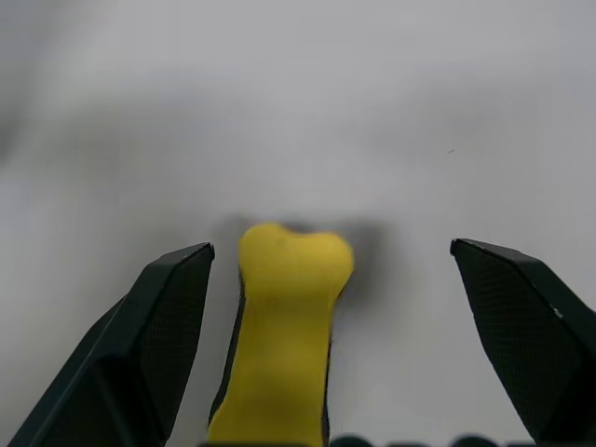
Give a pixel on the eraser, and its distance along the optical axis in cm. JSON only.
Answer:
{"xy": [284, 345], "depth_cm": 9.8}

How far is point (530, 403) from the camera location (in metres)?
0.070

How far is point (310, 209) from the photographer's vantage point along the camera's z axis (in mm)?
126

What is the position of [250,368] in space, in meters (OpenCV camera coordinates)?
(-0.011, 0.038, 0.095)

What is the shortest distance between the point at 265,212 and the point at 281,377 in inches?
2.12

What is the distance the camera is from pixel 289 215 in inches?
4.94

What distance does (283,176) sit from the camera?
5.04 inches

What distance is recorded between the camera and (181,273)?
78 millimetres

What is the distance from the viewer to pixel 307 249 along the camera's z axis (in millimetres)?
106

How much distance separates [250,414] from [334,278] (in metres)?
0.041

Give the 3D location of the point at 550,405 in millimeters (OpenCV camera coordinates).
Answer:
(46, 33, 65)

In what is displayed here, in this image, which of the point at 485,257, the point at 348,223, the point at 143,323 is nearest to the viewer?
the point at 143,323

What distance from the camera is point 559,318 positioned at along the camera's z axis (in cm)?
6.3

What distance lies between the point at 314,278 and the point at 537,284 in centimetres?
5.3

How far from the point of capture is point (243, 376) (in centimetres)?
9.4

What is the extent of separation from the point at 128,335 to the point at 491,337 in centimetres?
7.7

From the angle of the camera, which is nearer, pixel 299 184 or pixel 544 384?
pixel 544 384

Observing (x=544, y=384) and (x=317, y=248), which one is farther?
(x=317, y=248)
